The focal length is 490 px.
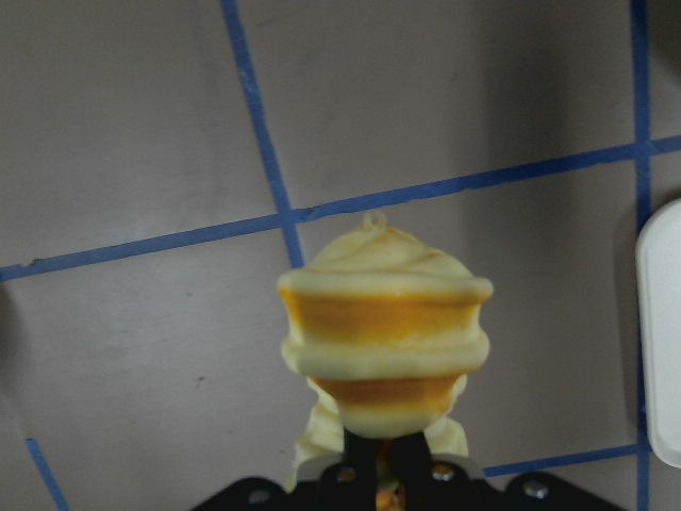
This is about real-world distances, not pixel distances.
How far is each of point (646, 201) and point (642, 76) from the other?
3.19 inches

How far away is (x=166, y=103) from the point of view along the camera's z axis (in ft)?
1.022

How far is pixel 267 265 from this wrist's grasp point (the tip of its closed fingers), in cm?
20.4

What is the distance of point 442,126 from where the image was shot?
0.315 meters

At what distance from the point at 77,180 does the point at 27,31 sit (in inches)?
3.64

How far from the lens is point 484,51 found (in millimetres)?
300

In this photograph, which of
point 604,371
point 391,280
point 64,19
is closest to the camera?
point 391,280

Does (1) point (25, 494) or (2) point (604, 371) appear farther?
(1) point (25, 494)

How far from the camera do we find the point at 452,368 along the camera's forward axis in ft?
0.437

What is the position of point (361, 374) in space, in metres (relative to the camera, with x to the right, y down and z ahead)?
(0.005, 0.030, 0.127)

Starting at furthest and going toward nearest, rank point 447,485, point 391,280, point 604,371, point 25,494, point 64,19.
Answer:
point 25,494 > point 604,371 > point 64,19 > point 391,280 > point 447,485

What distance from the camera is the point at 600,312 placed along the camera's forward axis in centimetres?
35.5

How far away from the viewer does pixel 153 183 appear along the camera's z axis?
0.328 meters

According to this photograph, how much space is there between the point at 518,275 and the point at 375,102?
6.10 inches

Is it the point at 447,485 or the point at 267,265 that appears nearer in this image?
the point at 447,485

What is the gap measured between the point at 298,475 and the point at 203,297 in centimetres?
25.0

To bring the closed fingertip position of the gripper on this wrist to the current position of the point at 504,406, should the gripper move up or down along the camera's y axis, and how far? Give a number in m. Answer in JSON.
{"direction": "down", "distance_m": 0.059}

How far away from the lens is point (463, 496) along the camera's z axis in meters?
0.105

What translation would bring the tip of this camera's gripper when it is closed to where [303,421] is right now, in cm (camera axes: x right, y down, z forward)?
(-4.2, 7.2, 22.8)

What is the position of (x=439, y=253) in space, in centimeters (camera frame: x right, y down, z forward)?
(3.1, -0.1, 15.7)

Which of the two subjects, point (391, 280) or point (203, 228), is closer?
point (391, 280)

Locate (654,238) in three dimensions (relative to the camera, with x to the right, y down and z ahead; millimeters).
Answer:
(209, -11, 331)

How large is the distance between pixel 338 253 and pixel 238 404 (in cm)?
27.5

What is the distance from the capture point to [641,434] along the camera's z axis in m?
0.390

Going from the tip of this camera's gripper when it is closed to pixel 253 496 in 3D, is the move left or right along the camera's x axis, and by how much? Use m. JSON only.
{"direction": "left", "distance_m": 0.030}

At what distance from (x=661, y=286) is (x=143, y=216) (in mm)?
360

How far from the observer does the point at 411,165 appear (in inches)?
12.72
